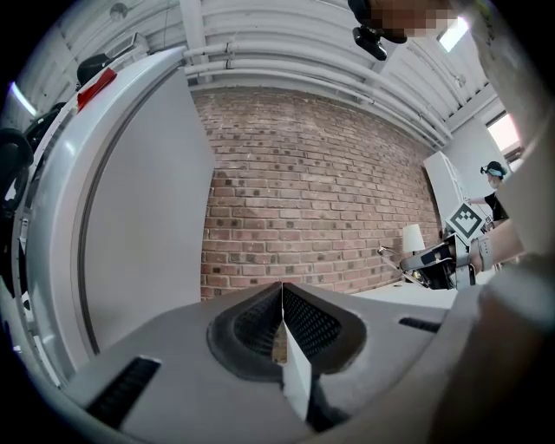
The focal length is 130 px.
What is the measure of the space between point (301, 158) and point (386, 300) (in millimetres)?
926

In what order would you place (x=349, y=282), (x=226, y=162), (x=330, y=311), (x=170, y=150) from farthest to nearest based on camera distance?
(x=226, y=162)
(x=349, y=282)
(x=170, y=150)
(x=330, y=311)

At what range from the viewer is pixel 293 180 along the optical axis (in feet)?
2.430

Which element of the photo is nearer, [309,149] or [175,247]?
[175,247]

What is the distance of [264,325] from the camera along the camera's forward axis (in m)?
0.077

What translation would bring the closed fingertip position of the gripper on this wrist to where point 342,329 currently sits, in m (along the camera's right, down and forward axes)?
(0.020, -0.004, -0.065)

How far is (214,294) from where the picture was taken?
1.807ft

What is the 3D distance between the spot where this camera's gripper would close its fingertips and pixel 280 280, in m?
0.558

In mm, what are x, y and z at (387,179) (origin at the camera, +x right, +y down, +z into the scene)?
(885, -340, 868)

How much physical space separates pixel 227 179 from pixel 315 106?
1.062 metres

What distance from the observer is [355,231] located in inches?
28.54

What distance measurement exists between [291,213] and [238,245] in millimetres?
320

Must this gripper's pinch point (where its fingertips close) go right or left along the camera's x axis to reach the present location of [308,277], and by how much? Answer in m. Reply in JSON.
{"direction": "right", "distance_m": 0.141}

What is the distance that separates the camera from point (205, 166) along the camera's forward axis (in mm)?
529

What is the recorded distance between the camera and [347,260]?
0.678 metres

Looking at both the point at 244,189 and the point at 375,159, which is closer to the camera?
the point at 244,189

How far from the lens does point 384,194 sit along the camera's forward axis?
2.708 feet

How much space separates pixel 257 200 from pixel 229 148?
15.96 inches

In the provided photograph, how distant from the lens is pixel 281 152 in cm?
77.6

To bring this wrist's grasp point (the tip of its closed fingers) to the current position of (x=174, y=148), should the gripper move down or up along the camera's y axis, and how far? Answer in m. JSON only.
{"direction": "up", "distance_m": 0.261}

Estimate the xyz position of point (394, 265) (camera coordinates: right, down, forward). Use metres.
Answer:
(0.800, 0.317, 0.711)

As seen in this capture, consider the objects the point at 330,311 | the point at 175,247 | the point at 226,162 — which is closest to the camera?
the point at 330,311

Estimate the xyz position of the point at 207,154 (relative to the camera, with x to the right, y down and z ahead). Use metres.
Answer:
(-0.331, -0.305, 0.525)

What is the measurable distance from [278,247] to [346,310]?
59.8 cm

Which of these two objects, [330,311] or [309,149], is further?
[309,149]

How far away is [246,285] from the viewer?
58.4 centimetres

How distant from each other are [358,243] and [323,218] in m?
0.268
